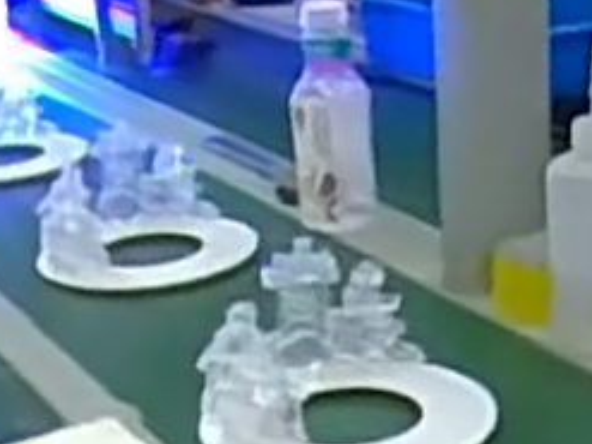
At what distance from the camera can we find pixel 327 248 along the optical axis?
115.6 centimetres

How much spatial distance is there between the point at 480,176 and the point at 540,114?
0.216 feet

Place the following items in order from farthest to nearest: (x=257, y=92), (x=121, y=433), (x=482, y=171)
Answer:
(x=257, y=92), (x=482, y=171), (x=121, y=433)

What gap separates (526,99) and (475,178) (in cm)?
7.2

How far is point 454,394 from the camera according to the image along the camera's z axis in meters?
1.11

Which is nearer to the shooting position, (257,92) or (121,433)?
(121,433)

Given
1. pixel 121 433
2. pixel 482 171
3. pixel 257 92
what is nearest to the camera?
pixel 121 433

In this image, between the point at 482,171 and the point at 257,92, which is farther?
the point at 257,92

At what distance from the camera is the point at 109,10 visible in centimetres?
211.4

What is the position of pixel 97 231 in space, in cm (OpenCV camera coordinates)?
(-17.4, 0.9, 143.9)

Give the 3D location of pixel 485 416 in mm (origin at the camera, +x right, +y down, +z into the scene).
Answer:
(126, 129, 1090)

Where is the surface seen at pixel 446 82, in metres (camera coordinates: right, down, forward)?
(0.117, -0.108, 1.283)

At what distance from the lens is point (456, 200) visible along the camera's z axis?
128.4cm

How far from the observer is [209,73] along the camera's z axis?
2324 mm

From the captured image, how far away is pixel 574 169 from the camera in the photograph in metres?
1.17

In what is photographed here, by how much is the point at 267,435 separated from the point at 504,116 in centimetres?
35.9

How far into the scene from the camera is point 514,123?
127.1 centimetres

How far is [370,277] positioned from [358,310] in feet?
0.08

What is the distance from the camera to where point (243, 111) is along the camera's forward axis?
233.5 centimetres

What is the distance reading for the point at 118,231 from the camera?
4.962 ft

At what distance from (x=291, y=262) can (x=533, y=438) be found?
208 millimetres

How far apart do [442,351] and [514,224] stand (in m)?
0.13

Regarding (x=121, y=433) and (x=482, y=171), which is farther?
(x=482, y=171)
